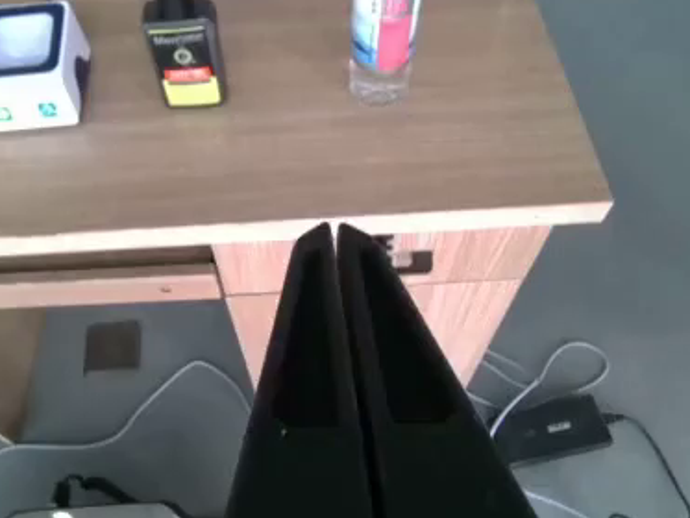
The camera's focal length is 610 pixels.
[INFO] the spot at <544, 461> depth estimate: 113.9 centimeters
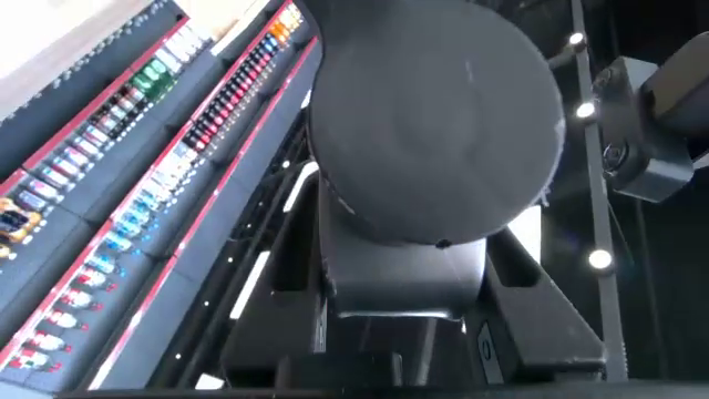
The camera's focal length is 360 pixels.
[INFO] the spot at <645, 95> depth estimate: 19.5 centimeters
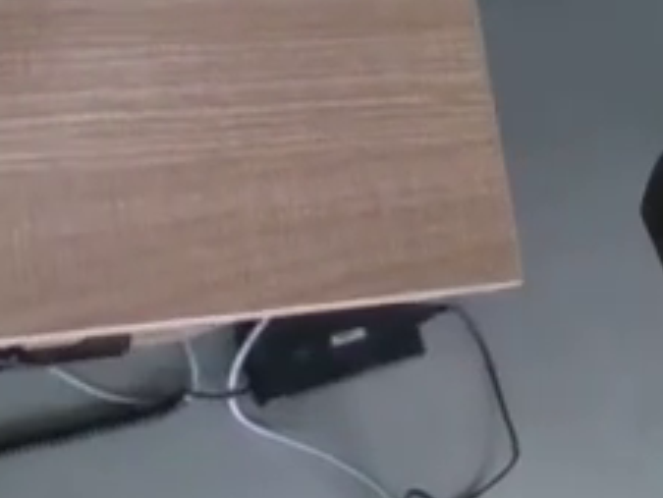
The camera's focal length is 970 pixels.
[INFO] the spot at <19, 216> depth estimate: 32.5 centimeters
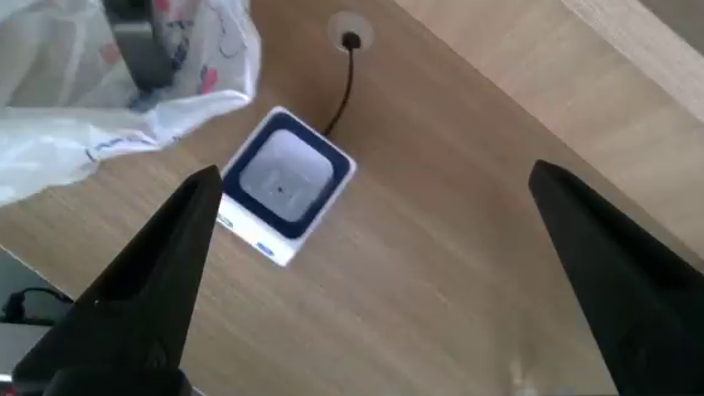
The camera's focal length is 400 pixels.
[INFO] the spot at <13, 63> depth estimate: 35.1 centimeters
